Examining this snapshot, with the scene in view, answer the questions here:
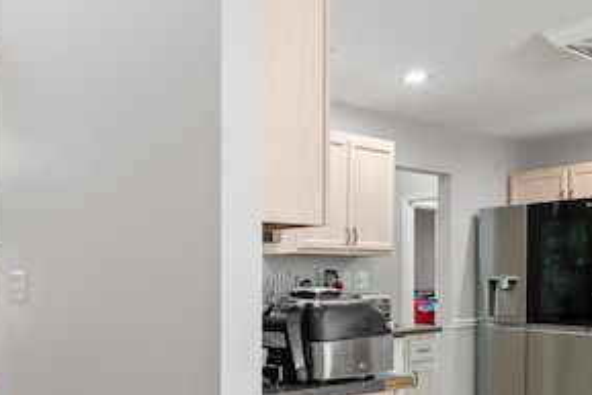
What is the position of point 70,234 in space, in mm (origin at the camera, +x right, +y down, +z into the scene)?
(-802, 127, 2132)

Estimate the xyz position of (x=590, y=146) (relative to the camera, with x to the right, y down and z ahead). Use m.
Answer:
(2.44, -0.38, 5.98)

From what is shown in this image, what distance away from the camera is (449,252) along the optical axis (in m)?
5.55

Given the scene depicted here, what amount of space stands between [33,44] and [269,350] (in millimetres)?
1555

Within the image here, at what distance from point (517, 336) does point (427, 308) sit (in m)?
1.83

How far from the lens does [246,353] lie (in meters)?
1.48

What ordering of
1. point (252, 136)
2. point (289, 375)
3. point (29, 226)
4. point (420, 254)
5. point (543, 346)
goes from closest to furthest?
point (252, 136) → point (289, 375) → point (29, 226) → point (543, 346) → point (420, 254)

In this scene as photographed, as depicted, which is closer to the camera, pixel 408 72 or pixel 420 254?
pixel 408 72

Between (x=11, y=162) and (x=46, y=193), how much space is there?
1.41 feet

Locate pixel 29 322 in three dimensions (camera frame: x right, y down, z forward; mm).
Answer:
(-1096, 508, 2395)

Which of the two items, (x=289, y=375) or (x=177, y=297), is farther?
(x=289, y=375)

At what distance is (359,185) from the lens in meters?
4.30

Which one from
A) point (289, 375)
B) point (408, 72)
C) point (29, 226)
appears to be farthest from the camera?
point (408, 72)

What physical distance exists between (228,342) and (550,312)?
14.2 feet

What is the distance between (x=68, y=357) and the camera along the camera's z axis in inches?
82.4

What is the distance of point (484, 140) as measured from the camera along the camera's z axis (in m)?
5.99

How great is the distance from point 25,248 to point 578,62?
11.0ft

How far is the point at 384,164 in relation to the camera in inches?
177

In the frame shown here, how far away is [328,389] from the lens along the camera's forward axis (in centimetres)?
178

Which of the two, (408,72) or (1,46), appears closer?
(1,46)

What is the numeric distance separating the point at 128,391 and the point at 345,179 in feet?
8.73

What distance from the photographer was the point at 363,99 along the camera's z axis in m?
4.79

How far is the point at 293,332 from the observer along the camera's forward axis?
73.4 inches
